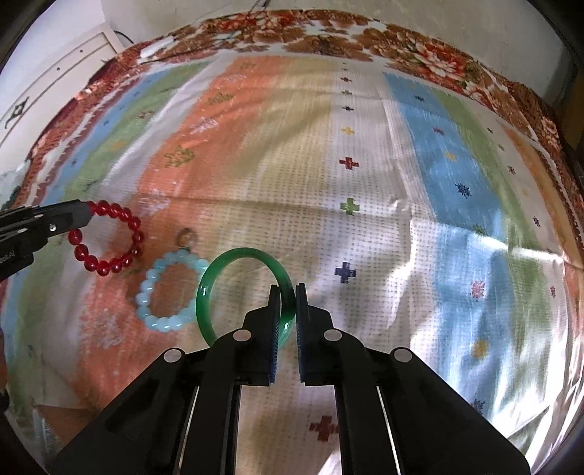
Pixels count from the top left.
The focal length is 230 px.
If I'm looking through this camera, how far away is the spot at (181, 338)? 14 centimeters
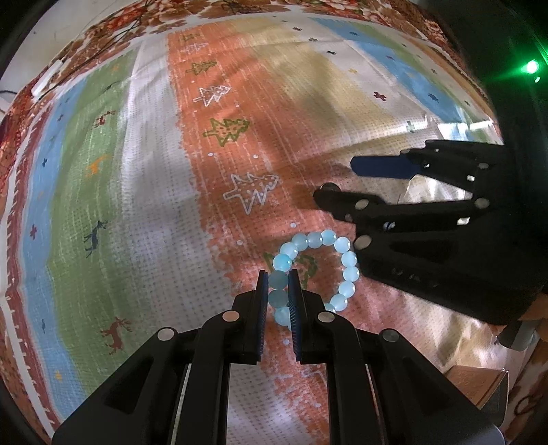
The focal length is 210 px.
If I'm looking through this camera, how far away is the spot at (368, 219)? 9 centimeters
